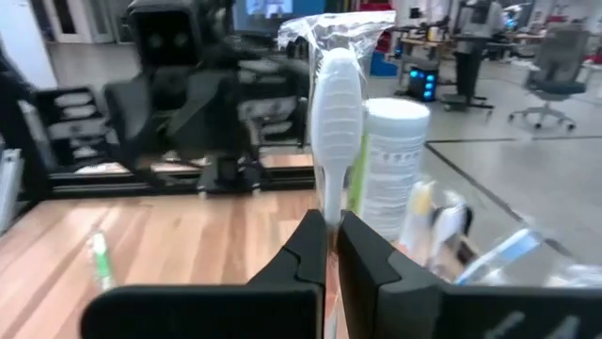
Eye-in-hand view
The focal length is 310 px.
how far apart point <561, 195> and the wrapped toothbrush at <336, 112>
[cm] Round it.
298 centimeters

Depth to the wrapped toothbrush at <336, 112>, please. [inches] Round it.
3 inches

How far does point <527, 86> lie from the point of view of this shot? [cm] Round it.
365 centimeters

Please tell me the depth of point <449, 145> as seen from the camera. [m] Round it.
3.12 meters

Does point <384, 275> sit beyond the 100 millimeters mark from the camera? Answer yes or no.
No

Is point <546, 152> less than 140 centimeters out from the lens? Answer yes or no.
No

